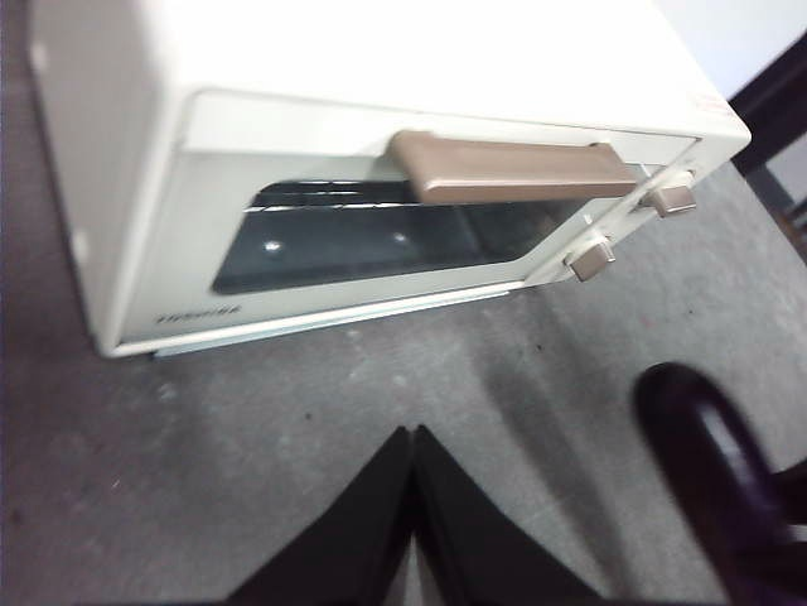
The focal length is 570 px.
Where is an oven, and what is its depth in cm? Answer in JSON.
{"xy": [353, 138], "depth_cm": 20.3}
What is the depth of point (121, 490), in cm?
27.7
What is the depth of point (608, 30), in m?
0.328
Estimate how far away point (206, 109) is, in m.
0.166
